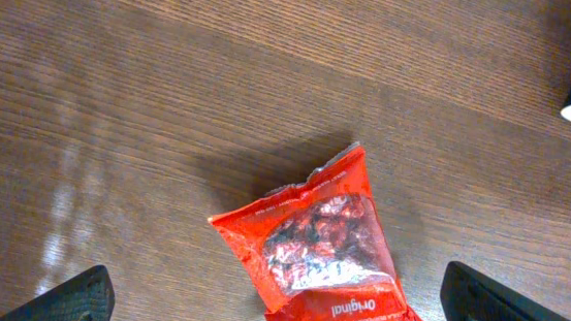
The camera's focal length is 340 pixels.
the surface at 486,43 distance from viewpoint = 0.24 m.
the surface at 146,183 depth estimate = 0.23 m.
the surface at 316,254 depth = 0.22 m.
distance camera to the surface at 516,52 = 0.24 m.
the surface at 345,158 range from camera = 0.23 m.
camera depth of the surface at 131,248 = 0.24 m.
